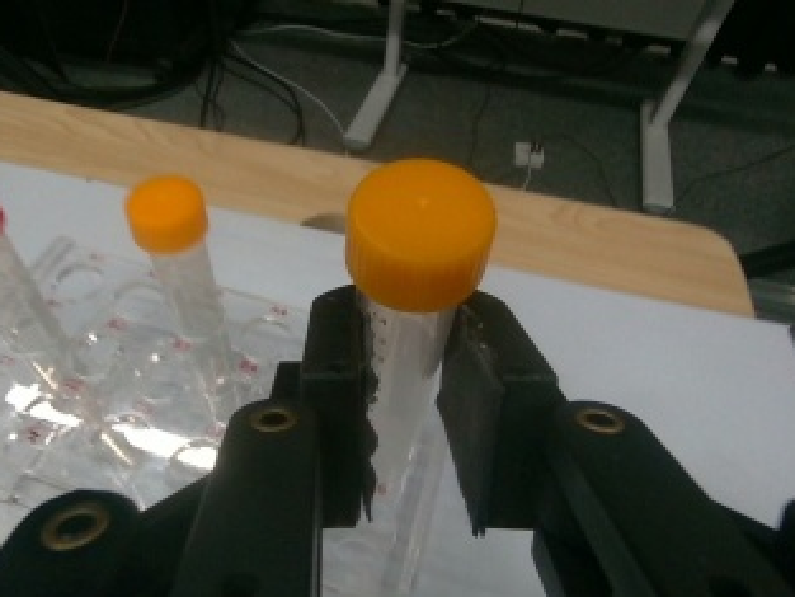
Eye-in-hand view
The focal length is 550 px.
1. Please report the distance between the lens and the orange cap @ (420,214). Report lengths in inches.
2.4 inches.
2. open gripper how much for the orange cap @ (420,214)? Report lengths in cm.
1.6 centimetres.
